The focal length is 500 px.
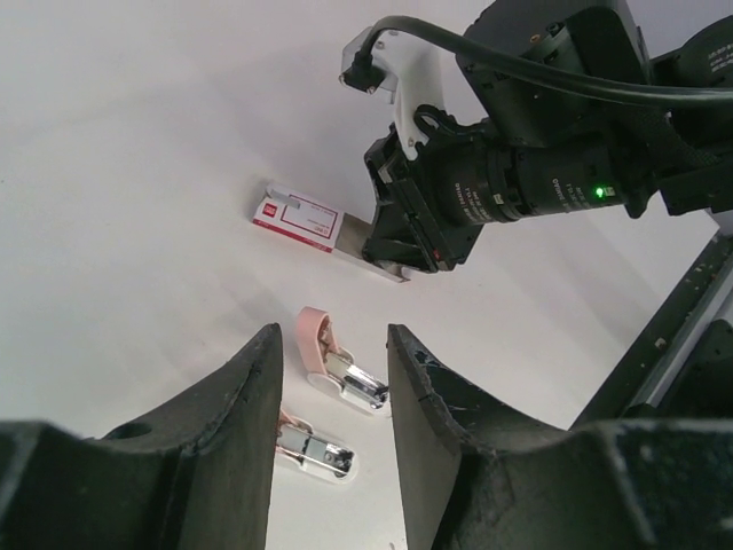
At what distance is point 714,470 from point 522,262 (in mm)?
467

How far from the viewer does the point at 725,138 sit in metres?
0.215

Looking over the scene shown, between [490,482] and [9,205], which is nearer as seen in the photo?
[490,482]

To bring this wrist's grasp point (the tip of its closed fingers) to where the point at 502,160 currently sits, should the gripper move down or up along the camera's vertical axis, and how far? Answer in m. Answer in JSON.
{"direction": "up", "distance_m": 0.082}

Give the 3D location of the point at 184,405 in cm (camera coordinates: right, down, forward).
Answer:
(-3.2, 2.3, 8.5)

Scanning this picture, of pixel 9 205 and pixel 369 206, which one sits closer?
pixel 9 205

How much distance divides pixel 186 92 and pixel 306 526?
36.0 cm

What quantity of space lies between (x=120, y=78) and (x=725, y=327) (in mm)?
645

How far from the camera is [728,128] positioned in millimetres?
211

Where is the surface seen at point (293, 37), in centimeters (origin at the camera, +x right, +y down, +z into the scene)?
(-7.6, -24.5, 50.6)

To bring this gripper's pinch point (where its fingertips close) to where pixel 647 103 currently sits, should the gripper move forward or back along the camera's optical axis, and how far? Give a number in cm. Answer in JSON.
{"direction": "forward", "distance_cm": 5.8}

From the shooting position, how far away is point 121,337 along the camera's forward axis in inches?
12.44

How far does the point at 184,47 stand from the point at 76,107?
0.396 feet

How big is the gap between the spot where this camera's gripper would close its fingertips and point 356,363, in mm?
228

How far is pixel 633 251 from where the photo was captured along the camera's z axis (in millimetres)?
555

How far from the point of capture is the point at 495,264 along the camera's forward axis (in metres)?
0.468

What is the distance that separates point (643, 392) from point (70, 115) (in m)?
0.549

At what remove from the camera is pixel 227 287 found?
35.9 cm

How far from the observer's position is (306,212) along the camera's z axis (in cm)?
39.5

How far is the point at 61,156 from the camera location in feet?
1.166

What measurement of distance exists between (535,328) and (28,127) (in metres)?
0.446

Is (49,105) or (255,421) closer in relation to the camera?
(255,421)

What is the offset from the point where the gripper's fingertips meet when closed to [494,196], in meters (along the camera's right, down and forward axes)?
(0.083, -0.064, 0.140)

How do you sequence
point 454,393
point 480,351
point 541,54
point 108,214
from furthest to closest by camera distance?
point 480,351 → point 108,214 → point 541,54 → point 454,393

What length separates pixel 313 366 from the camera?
0.332 metres

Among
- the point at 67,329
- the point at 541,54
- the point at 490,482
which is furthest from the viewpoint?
the point at 67,329

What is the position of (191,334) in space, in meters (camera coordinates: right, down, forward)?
(-0.121, 0.041, 0.334)
